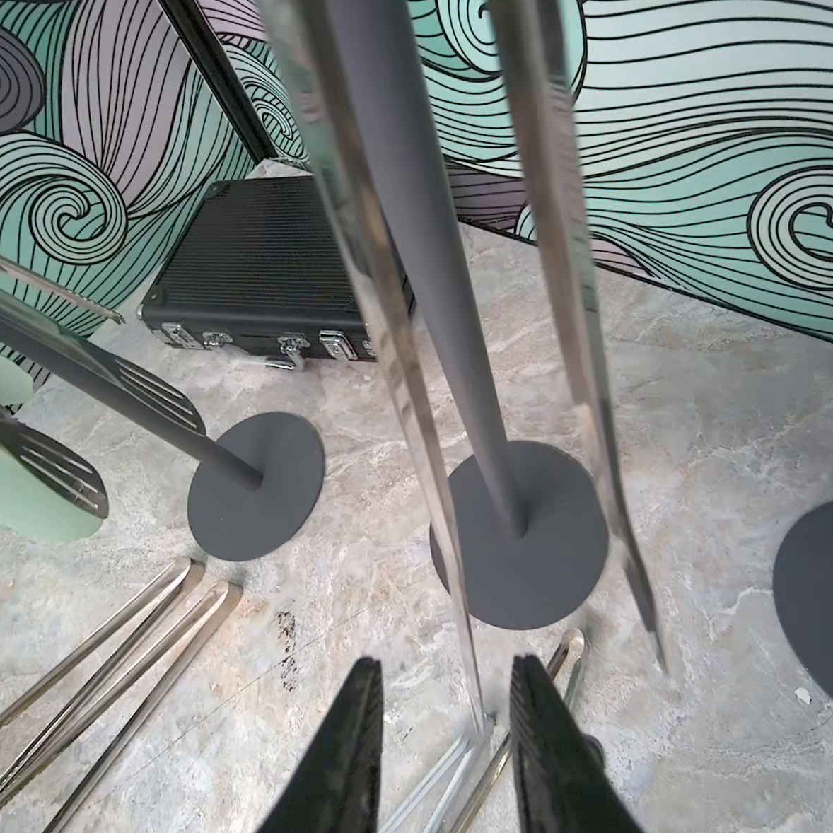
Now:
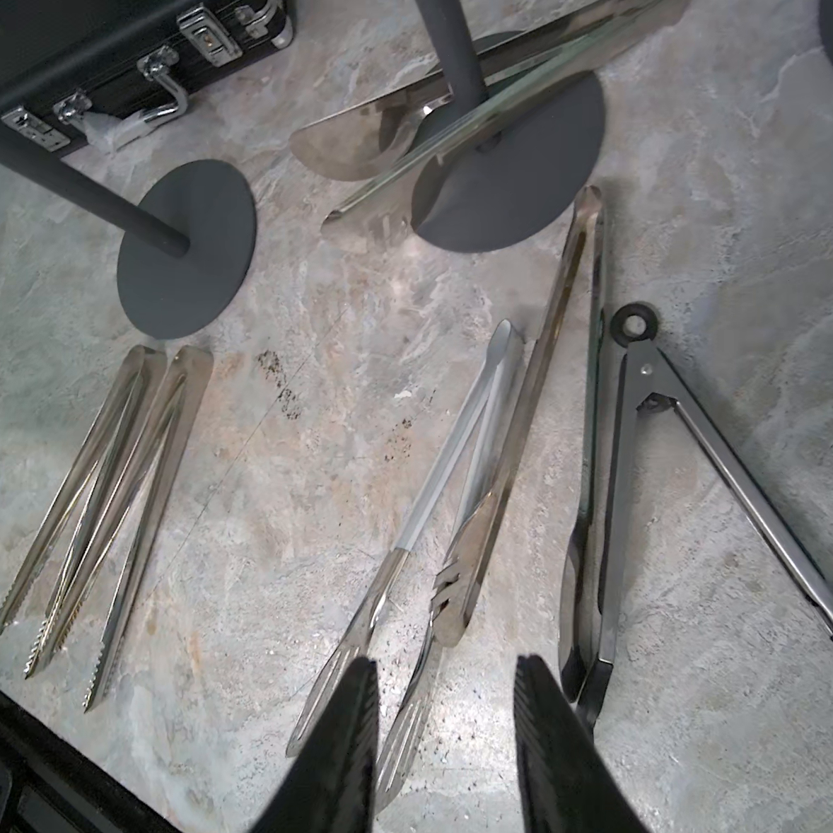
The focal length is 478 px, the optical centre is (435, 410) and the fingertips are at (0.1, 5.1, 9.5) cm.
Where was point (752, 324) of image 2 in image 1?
[676, 810]
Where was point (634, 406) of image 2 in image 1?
out of view
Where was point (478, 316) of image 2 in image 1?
[465, 677]
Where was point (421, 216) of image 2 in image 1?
[446, 565]
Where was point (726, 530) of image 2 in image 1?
out of view
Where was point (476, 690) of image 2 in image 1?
out of view
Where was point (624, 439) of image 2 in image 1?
out of view
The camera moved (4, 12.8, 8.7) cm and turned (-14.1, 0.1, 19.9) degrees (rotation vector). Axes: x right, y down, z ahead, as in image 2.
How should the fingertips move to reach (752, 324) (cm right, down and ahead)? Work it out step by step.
In image 1: (676, 810)
Lens distortion: small, but non-square pixels can throw off triangulation
Estimated depth: about 23.9 cm
Right of the camera: about 15.9 cm
Down from the camera: about -4.0 cm
From the fingertips = (right, down, depth) - fingertips = (15.9, -4.0, 23.9) - (0.1, 5.1, 9.5) = (15.8, -9.1, 14.4) cm
Between the fingers? no
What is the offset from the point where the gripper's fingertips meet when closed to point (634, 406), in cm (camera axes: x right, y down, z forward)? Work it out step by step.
In image 1: out of view, so can't triangulate
Estimated depth: about 24.4 cm
Right of the camera = (x - centre x) * depth / focal length = (634 - 435) * 24.4 / 478 = 10.2 cm
Down from the camera = (y - centre y) * depth / focal length = (406 - 410) * 24.4 / 478 = -0.2 cm
From the fingertips = (right, down, depth) - fingertips = (10.2, -0.2, 24.4) - (0.1, 5.1, 9.5) = (10.1, -5.3, 14.9) cm
Between the fingers? no
